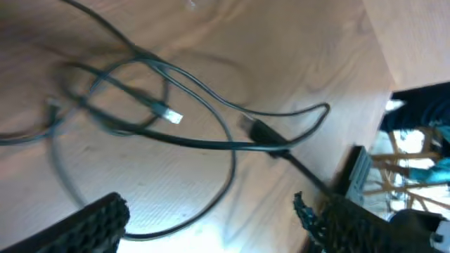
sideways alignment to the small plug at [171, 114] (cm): 6.7 left
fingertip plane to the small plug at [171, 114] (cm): 18.4
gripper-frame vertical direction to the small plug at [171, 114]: down
